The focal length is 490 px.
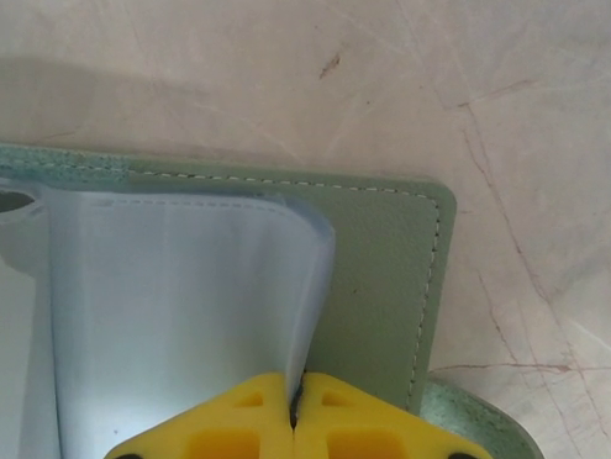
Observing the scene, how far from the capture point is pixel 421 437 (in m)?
0.068

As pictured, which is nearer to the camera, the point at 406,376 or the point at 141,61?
the point at 141,61

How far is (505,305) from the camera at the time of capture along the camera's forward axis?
96 millimetres

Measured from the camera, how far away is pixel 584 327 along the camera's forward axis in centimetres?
9.8

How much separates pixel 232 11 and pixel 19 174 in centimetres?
5.0

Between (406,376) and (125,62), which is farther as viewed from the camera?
(406,376)

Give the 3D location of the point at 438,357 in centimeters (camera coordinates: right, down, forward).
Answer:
(2.7, 2.6, 10.0)

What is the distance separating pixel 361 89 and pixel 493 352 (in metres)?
0.059

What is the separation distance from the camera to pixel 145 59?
0.264 feet

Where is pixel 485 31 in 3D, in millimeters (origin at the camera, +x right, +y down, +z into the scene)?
(29, -32, 79)

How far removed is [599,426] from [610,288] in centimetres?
3.3

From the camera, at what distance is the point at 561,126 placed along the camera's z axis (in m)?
0.085

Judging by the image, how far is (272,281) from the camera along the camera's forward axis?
91 millimetres

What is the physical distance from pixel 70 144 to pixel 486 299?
0.273ft

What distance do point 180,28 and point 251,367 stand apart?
0.064 m

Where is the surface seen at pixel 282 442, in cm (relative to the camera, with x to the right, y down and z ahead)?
(-0.3, 2.9, 6.6)

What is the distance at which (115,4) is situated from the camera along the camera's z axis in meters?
0.078

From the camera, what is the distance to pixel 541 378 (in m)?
0.102

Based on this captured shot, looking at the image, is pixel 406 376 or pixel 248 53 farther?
pixel 406 376

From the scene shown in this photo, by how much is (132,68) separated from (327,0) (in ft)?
0.114

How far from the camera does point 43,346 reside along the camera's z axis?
0.096 meters
